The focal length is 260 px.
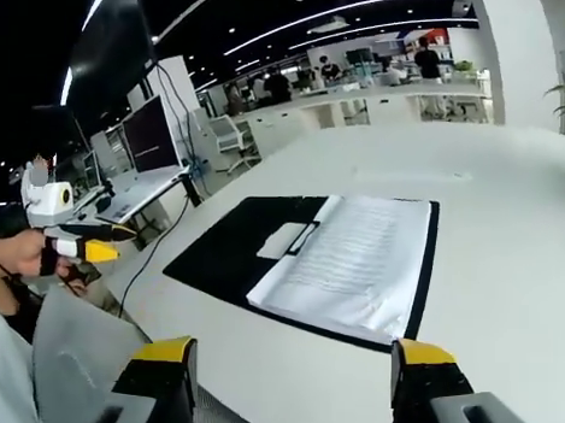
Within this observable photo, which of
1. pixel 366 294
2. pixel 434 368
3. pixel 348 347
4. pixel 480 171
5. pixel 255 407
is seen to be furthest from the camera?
pixel 480 171

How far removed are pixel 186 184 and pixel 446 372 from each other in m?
0.90

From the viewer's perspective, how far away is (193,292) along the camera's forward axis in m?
0.40

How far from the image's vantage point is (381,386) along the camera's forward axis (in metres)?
0.19

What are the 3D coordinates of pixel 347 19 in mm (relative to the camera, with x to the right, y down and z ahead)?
(1451, -4508, 4546)

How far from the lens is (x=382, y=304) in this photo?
0.26 metres

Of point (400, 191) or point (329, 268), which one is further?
point (400, 191)

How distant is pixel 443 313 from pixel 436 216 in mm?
204

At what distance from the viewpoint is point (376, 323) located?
0.24 meters

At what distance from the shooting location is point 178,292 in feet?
1.36

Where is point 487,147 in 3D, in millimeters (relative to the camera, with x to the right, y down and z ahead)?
(618, -212, 573)

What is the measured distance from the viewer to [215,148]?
3573 millimetres

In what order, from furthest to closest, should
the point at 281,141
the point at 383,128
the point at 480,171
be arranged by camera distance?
1. the point at 281,141
2. the point at 383,128
3. the point at 480,171

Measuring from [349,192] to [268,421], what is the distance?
1.548ft

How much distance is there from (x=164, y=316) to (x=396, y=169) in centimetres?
60.8

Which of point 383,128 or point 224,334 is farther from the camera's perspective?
point 383,128

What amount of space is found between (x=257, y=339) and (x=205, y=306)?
0.12 m

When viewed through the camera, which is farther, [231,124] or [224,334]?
[231,124]

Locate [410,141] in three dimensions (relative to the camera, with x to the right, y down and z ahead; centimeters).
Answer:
(42.3, -24.2, 75.5)

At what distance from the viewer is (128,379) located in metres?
0.06

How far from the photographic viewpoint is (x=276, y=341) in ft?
0.90

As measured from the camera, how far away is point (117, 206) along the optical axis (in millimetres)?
654

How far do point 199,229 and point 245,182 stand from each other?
0.27m
